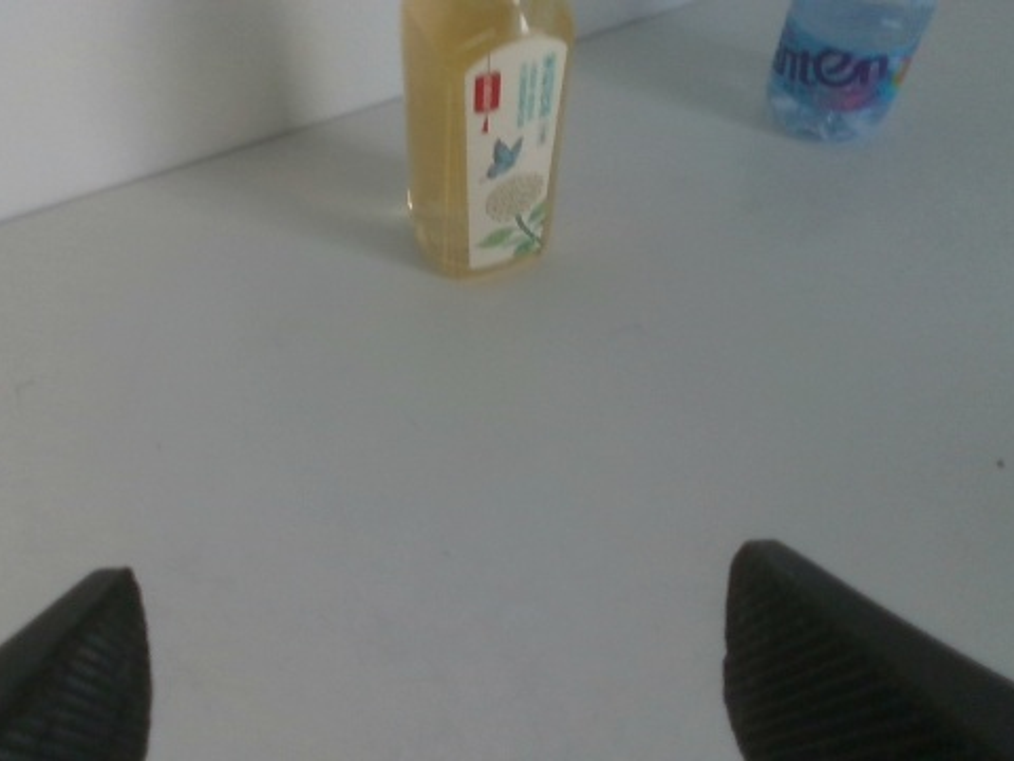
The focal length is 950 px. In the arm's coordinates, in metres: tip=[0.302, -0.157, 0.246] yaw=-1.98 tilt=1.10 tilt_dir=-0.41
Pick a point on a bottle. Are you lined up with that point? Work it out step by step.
Bottle: at (486, 45)
Where the gripper would land if lowered straight down: below the image
Error right in the image ≈ 0.027 m
Error up in the image ≈ 0.258 m
Image right, in the arm's axes = (cos(yaw), sin(yaw)) = (cos(-1.98), sin(-1.98)) = (-0.398, -0.917)
Image up, in the arm's axes = (-sin(yaw), cos(yaw)) = (0.917, -0.398)
Move = error right × image right + error up × image up = 0.027 × (-0.398, -0.917) + 0.258 × (0.917, -0.398) = (0.226, -0.127) m
New position = tip + move = (0.302, -0.157) + (0.226, -0.127) = (0.528, -0.284) m
Length of the move = √(0.226² + (-0.127)²) = 0.259 m
Lined up (within 0.02 m)? 0.259 ≥ 0.02, so no
